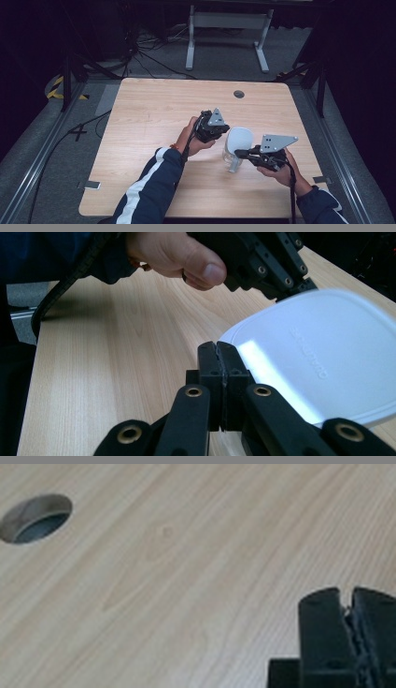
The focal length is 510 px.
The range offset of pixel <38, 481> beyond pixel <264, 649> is 16 cm.
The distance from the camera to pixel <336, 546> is 27 cm.
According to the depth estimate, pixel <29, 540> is 36 cm from the camera.
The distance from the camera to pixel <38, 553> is 34 cm.
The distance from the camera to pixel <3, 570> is 34 cm.
